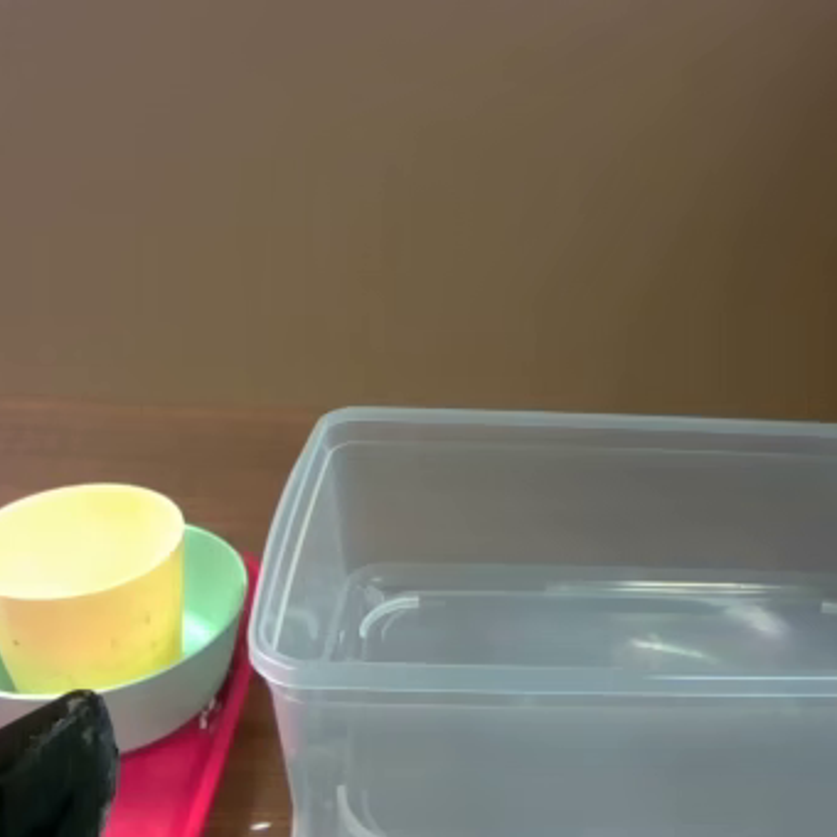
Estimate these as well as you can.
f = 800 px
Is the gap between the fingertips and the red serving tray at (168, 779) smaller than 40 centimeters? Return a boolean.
True
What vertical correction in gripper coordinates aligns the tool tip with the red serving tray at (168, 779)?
Down by 17.1 centimeters
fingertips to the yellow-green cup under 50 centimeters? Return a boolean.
True
